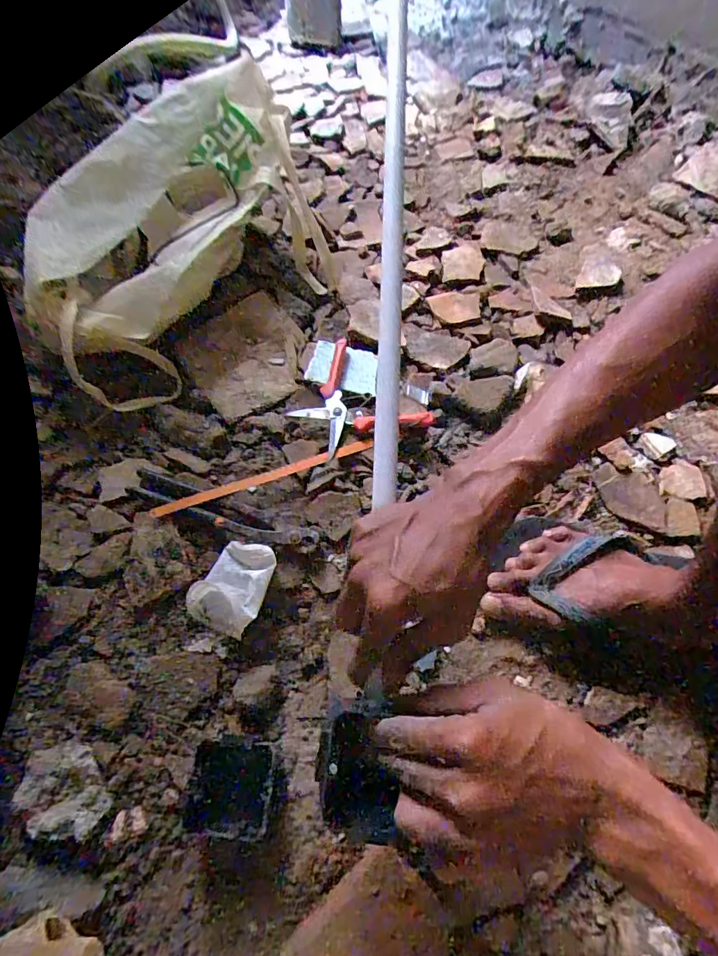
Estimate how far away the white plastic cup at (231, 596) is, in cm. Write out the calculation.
Edge pixels: (259, 544), (215, 631)
Actual size across the line of sight ≈ 10.0 cm
Apparent size = sqrt((259 - 215)^2 + (631 - 544)^2) = 97 px
Focal length ≈ 480 px
Depth = focal length * actual size / apparent size = 480 * 10.0 / 97 = 49.5 cm
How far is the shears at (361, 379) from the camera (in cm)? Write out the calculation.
Edge pixels: (316, 343), (430, 424)
Actual size across the line of sight ≈ 17.3 cm
Apparent size = sqrt((430 - 316)^2 + (424 - 343)^2) = 140 px
Depth = focal length * actual size / apparent size = 480 * 17.3 / 140 = 59.3 cm
